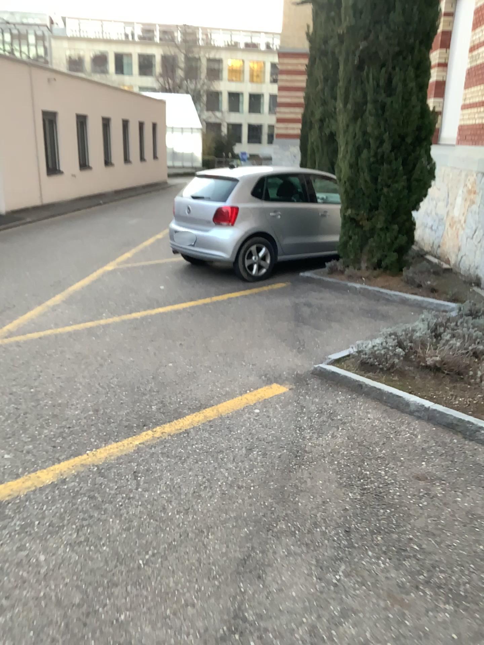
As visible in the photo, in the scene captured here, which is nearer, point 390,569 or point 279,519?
point 390,569

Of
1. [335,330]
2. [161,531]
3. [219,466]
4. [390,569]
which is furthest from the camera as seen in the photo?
[335,330]

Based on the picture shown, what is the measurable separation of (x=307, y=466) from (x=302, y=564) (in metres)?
0.71

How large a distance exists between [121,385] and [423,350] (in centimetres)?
221

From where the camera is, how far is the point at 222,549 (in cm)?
223

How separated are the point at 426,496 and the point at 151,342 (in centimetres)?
268

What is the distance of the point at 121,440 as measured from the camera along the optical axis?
2949mm

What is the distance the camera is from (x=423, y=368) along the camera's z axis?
3879mm

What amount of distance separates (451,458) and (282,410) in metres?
1.03

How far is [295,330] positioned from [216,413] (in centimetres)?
172

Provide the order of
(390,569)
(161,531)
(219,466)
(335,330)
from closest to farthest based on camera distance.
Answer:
(390,569) < (161,531) < (219,466) < (335,330)

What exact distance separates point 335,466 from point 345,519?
429mm

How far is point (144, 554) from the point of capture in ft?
7.19

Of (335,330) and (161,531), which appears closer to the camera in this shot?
(161,531)

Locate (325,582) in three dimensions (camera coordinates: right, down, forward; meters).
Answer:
(0.32, 1.02, 2.06)

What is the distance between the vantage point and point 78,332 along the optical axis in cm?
477

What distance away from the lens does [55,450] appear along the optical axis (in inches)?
115

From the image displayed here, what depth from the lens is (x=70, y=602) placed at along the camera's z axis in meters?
1.96

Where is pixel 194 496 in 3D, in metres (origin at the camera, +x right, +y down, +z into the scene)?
(-0.22, 0.86, 2.57)

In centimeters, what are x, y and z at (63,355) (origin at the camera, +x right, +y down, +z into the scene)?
(-141, 32, 427)

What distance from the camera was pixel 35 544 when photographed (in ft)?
7.33

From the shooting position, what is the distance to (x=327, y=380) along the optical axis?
3.86 m

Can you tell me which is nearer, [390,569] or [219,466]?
[390,569]
